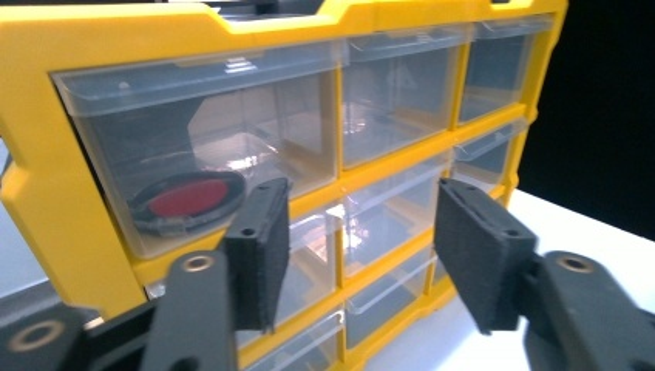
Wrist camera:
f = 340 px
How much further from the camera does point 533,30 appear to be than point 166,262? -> 122 mm
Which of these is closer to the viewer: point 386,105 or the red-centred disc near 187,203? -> the red-centred disc near 187,203
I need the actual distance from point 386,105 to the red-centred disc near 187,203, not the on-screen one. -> 135 mm
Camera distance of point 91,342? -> 61 mm
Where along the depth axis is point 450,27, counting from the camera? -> 215 mm
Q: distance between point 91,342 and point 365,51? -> 161 mm
